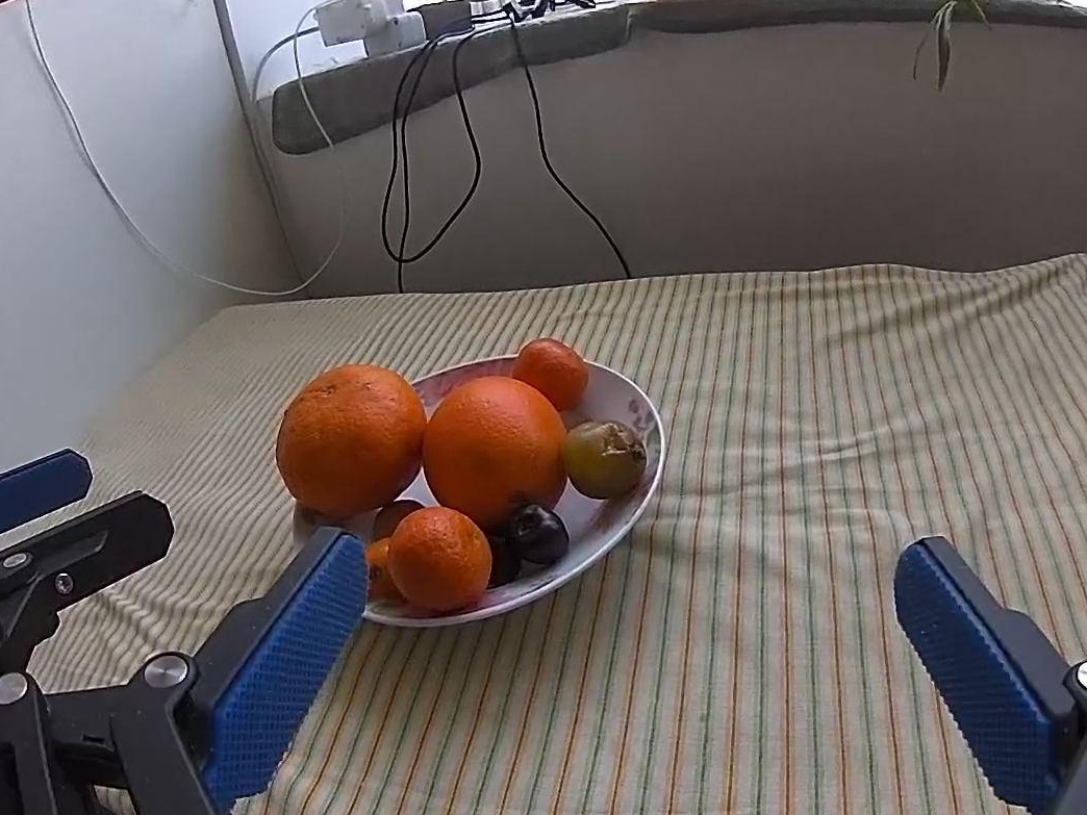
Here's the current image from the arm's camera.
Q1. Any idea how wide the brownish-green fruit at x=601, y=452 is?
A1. 3.2 centimetres.

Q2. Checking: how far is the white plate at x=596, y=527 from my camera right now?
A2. 25.3 centimetres.

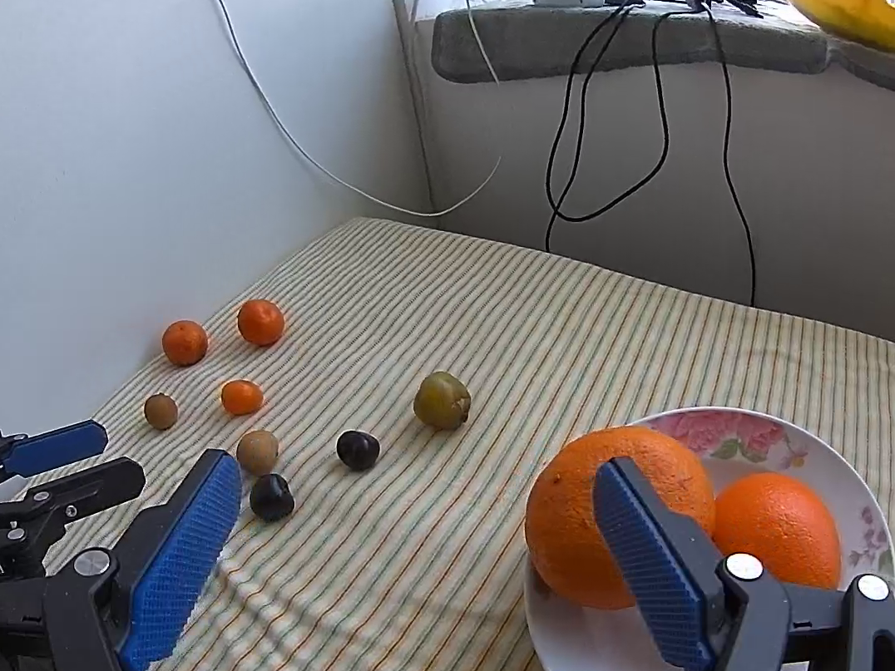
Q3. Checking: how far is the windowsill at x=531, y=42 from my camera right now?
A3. 45.7 centimetres.

